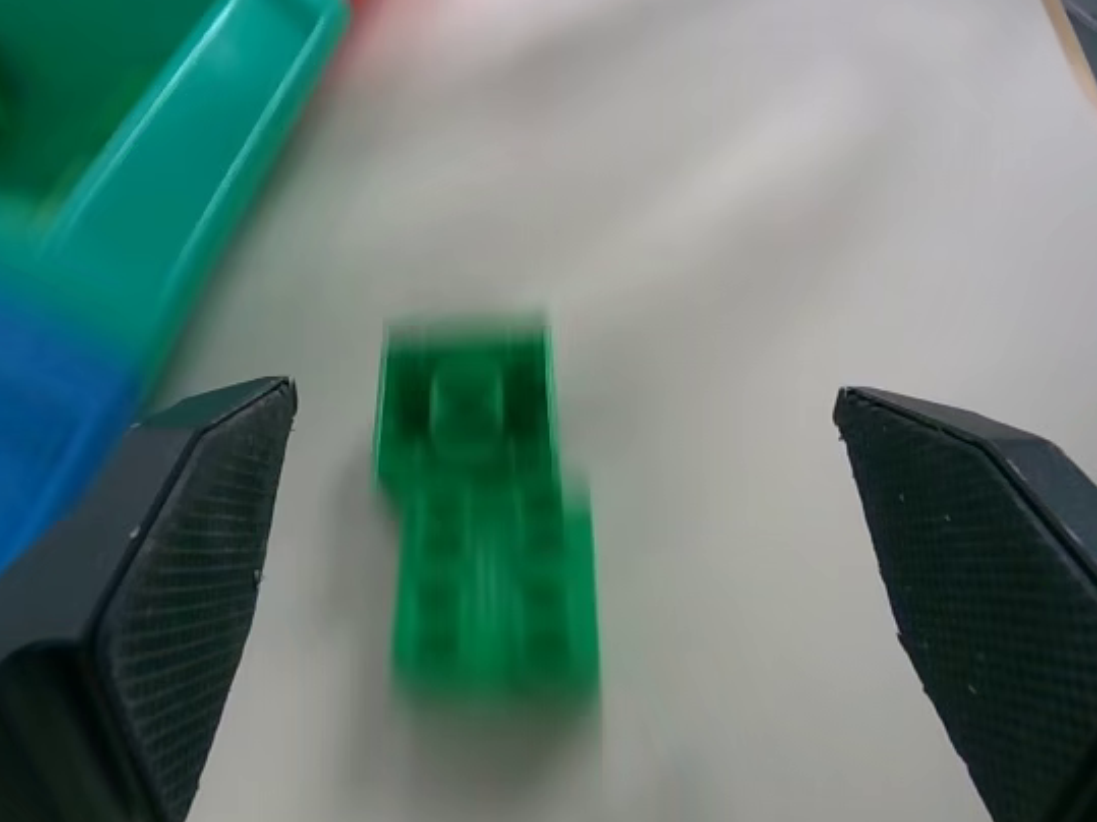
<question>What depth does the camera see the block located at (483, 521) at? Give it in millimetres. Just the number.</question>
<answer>143</answer>
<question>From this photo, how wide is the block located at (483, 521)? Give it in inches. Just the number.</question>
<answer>1.3</answer>
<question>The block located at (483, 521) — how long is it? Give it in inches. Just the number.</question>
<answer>2.8</answer>
